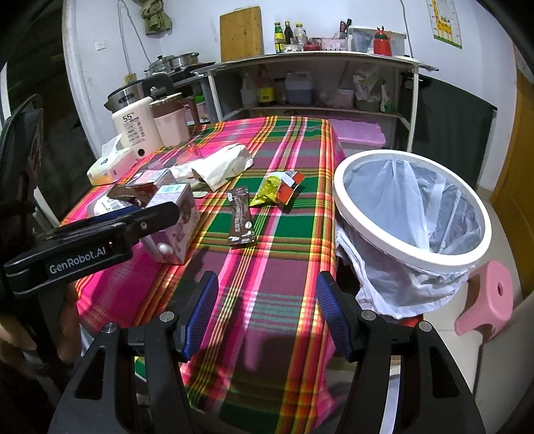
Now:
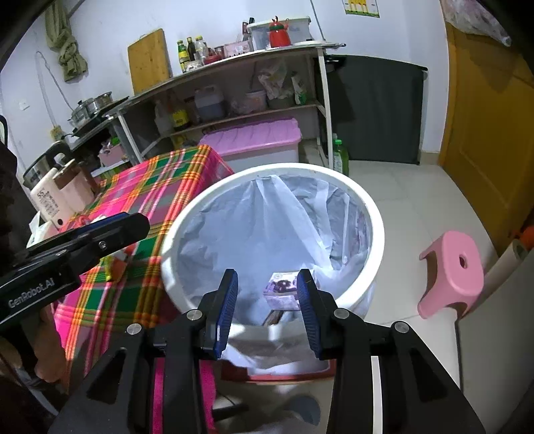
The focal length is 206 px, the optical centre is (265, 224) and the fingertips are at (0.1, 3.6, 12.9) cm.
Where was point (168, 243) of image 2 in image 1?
[339, 184]
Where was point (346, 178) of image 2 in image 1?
[460, 179]
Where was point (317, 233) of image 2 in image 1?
[424, 218]
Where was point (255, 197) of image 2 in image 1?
[387, 174]
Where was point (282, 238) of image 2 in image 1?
[396, 216]
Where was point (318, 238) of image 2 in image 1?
[424, 223]
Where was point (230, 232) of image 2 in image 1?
[366, 197]
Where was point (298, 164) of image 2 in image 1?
[424, 158]
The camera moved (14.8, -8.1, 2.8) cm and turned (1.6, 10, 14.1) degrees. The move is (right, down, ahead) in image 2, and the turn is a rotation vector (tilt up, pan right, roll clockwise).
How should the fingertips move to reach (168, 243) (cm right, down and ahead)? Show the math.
Same point in image 1: (339, 184)
Lens distortion: too large to triangulate
Depth ≈ 22.2 cm
Right of the camera ≈ -11.3 cm
Down from the camera ≈ 2.2 cm
Offset = (right, down, depth) - fingertips = (-11.3, 2.2, 22.2) - (0.1, 3.6, 12.9) = (-11.4, -1.4, 9.3) cm
Is that point where the fingertips would close? no
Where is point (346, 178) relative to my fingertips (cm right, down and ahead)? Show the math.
Same point in image 1: (460, 179)
Lens distortion: too large to triangulate
Depth ≈ 24.1 cm
Right of the camera ≈ 10.3 cm
Down from the camera ≈ -5.8 cm
Offset = (right, down, depth) - fingertips = (10.3, -5.8, 24.1) - (0.1, 3.6, 12.9) = (10.2, -9.4, 11.2) cm
Is that point where the fingertips would close? no
